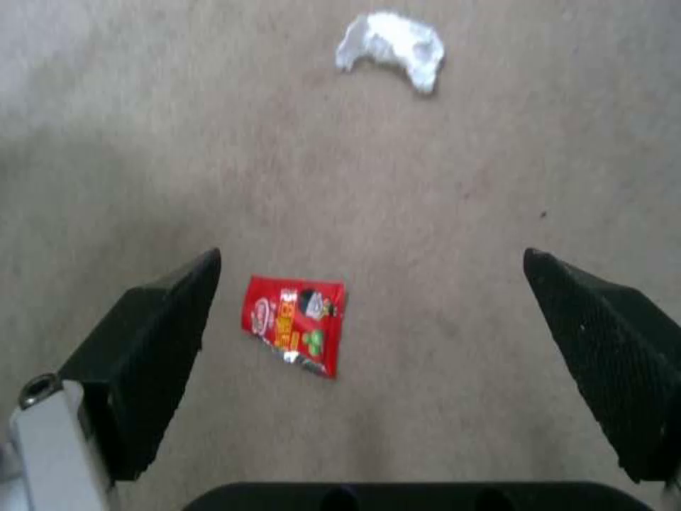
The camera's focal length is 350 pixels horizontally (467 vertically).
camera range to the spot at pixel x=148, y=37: 37.6 centimetres
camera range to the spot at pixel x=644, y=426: 7.4 centimetres
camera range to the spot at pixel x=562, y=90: 31.0 centimetres
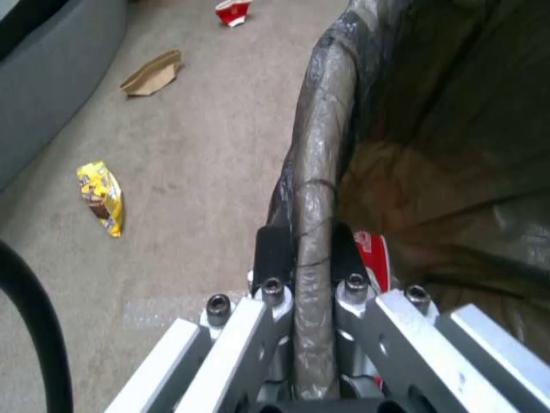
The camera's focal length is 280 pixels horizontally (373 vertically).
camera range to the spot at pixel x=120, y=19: 108.2 centimetres
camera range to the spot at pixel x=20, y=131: 69.2 centimetres
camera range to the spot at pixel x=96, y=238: 63.0 centimetres
